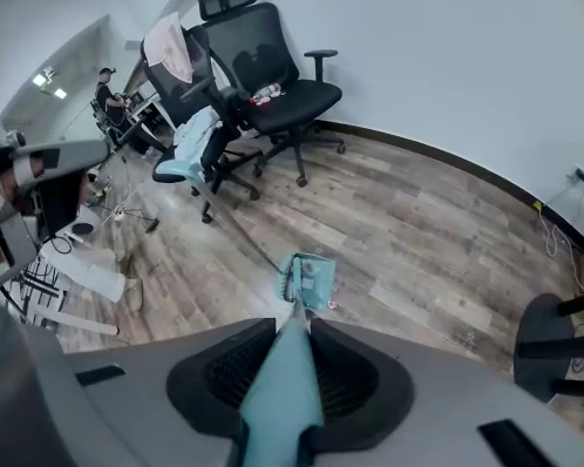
> how far is it the spot at (435, 208) to the dustpan at (307, 276)
Give it in m. A rough figure will do.
Around 0.78m.
> how far is it the spot at (358, 156) to the spot at (181, 200)
Give it in m. A rough figure will do.
Around 1.52m.
> how far is it the spot at (257, 272) to the spot at (180, 198)
Give it in m. A rough figure will do.
Around 1.15m.
